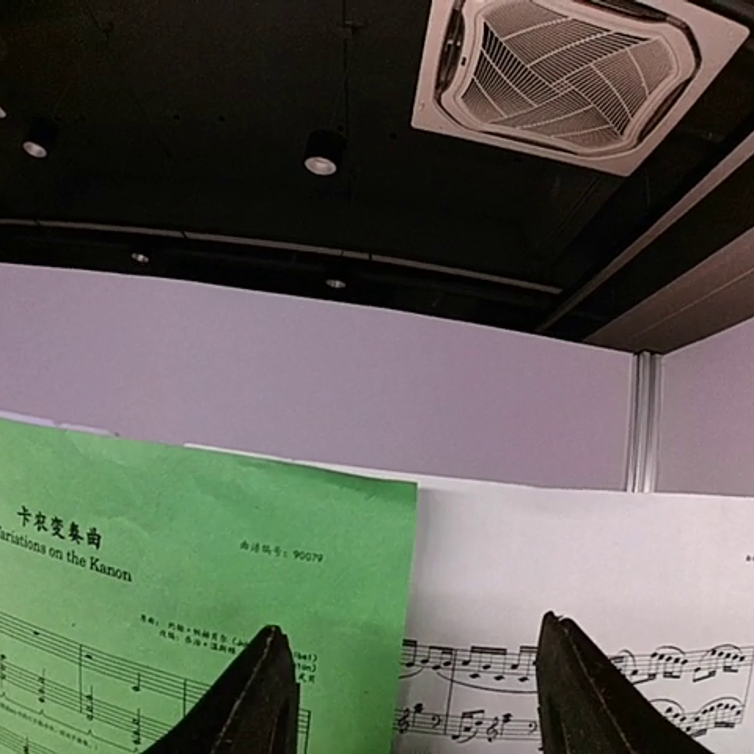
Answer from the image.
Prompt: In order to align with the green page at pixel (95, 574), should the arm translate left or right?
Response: left

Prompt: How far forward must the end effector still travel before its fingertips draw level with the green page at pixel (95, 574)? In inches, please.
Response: 1.1 inches

